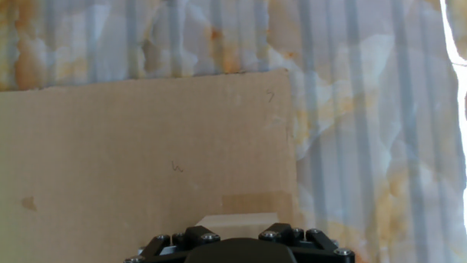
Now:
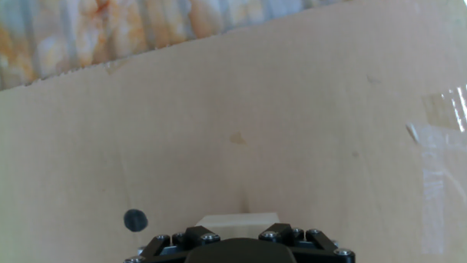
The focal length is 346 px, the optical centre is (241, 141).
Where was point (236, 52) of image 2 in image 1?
[48, 112]
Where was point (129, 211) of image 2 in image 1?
out of view
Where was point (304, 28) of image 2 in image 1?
[121, 100]
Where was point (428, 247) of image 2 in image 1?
out of view
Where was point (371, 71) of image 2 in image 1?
[178, 158]
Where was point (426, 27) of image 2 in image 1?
[244, 122]
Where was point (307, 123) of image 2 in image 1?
[102, 201]
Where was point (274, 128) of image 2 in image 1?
[68, 201]
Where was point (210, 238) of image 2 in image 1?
on the gripper
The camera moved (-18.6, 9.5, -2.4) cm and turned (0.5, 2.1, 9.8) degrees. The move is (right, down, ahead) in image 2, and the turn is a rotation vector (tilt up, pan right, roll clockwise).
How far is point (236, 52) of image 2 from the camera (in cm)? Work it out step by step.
In image 1: (48, 112)
Lens distortion: small
Without the rotation = (48, 112) rotated by (-0.5, -2.1, -9.8) degrees = (29, 150)
Parallax in x = 29 − 236 = -207 px
Pixels from centre = 29 − 241 = -212 px
Depth = (focal length × move right − pixels from centre × move ahead) ÷ parallax = (346 × (-18.6) − (-212) × (-2.4)) ÷ (-207) = (-6435.6 − 508.8) ÷ (-207) = -6944.4 ÷ (-207) = 33.5 cm
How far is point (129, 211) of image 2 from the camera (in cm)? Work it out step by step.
In image 1: out of view, so can't triangulate
Estimated depth ≈ 33.2 cm
